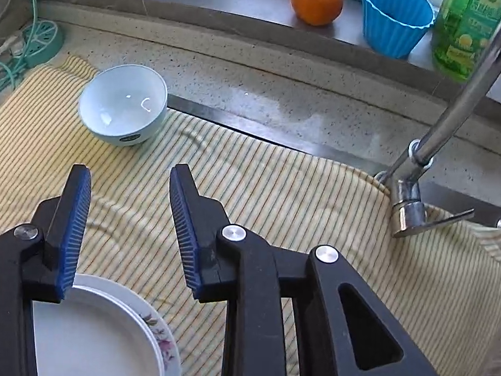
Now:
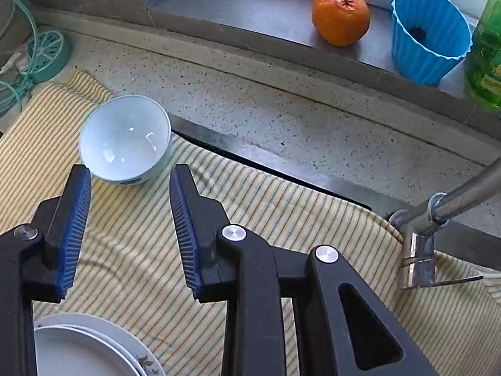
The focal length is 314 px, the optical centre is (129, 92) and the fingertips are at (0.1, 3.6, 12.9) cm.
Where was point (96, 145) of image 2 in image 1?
[94, 109]
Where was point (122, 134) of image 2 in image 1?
[119, 100]
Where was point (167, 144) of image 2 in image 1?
[162, 109]
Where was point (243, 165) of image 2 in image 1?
[232, 131]
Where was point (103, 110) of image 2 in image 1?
[101, 79]
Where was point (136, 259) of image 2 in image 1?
[134, 218]
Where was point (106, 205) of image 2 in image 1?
[102, 168]
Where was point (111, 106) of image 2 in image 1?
[109, 74]
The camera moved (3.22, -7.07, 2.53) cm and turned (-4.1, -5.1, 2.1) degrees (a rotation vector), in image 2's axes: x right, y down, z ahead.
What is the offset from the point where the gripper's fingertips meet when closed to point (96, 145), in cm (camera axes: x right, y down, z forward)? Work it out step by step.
Match in image 1: (94, 109)
Lens distortion: small
With the camera's turn undone = (94, 109) rotated by (4.1, 5.1, -2.1) degrees = (122, 87)
Shift in y = 87 - 145 = -58 px
Pixels from centre = 87 - 92 = -5 px
Depth = (focal length * move down - pixels from centre * move ahead) / shift = (314 * (-7.07) - (-5) * 2.53) / (-58) = (-2219.98 - (-12.65)) / (-58) = -2207.33 / (-58) = 38.1 cm
Right of the camera ≈ -4.1 cm
Down from the camera ≈ 6.6 cm
From the fingertips = (right, down, depth) - fingertips = (-4.1, 6.6, 38.1) - (0.1, 3.6, 12.9) = (-4.2, 3.0, 25.2) cm
If I closed now, would that point be between the fingertips? no
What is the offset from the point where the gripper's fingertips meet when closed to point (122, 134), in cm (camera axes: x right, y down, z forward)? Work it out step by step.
Match in image 1: (119, 100)
Lens distortion: small
With the camera's turn undone = (119, 100) rotated by (4.1, 5.1, -2.1) degrees = (147, 77)
Shift in y = 77 - 134 = -57 px
Pixels from centre = 77 - 92 = -15 px
Depth = (focal length * move down - pixels from centre * move ahead) / shift = (314 * (-7.07) - (-15) * 2.53) / (-57) = (-2219.98 - (-37.95)) / (-57) = -2182.03 / (-57) = 38.3 cm
Right of the camera = (x - centre x) * depth / focal length = (122 - 129) * 38.3 / 314 = -0.9 cm
Down from the camera = (y - centre y) * depth / focal length = (134 - 92) * 38.3 / 314 = 5.1 cm
From the fingertips = (right, down, depth) - fingertips = (-0.9, 5.1, 38.3) - (0.1, 3.6, 12.9) = (-1.0, 1.5, 25.4) cm
If I closed now, would that point be between the fingertips? no
